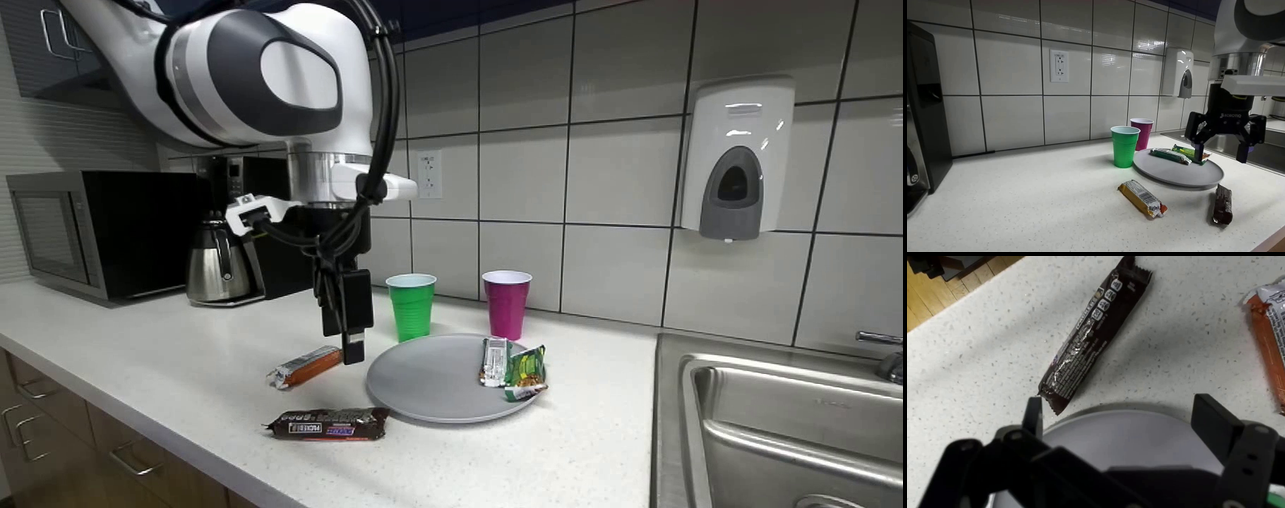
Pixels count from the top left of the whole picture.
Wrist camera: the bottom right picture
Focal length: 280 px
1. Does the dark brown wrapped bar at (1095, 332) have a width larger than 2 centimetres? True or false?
true
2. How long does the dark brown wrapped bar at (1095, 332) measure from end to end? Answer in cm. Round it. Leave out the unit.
13
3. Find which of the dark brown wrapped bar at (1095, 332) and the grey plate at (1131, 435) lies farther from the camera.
grey plate
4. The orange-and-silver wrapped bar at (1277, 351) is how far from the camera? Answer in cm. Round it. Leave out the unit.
23
